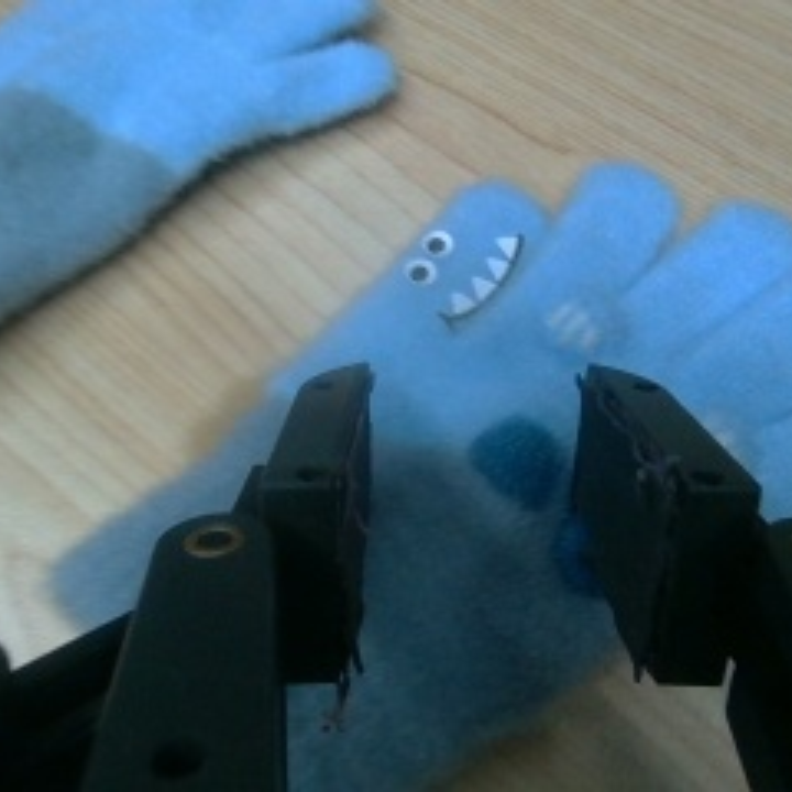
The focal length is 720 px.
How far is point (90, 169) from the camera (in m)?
0.136
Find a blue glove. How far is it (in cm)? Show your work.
Location: (519, 298)
Edge pixels: (364, 295), (592, 669)
Size in pixels = √((592 - 364)² + (669 - 295)²) = 438 px
True size ≈ 7.1 cm
Depth = focal length · true size / size in pixels = 720 · 7.1 / 438 = 11.7 cm
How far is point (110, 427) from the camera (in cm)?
12.8
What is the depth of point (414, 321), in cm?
11.9
